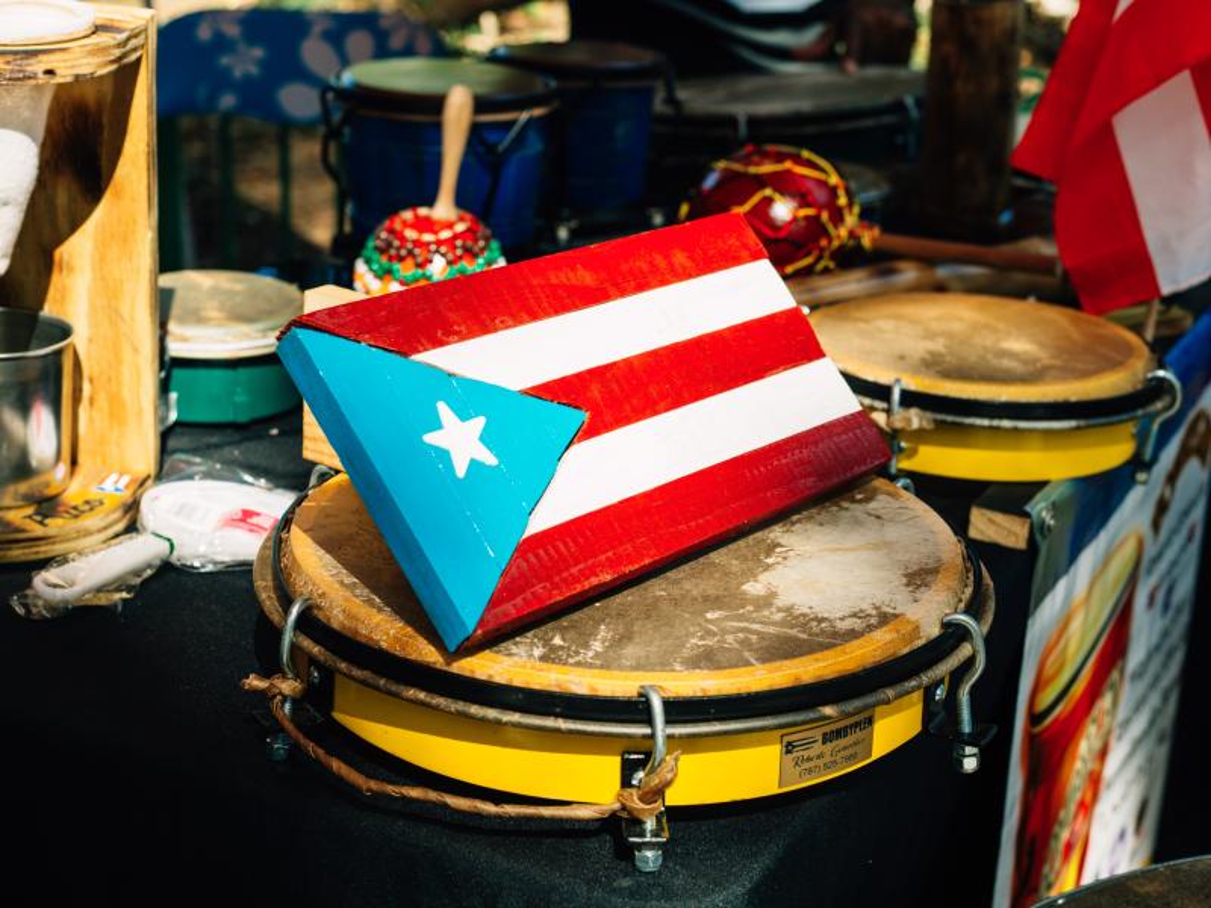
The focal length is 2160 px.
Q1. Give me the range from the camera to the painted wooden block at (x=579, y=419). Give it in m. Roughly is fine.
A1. Around 0.85 m.

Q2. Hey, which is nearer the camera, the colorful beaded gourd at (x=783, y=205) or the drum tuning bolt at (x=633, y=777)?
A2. The drum tuning bolt.

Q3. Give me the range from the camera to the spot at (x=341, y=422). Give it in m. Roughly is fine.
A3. Around 0.81 m.

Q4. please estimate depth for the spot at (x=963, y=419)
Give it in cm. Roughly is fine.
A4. Around 108 cm.

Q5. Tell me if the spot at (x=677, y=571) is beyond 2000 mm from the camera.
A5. No.

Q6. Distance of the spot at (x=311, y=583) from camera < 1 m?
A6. Yes.

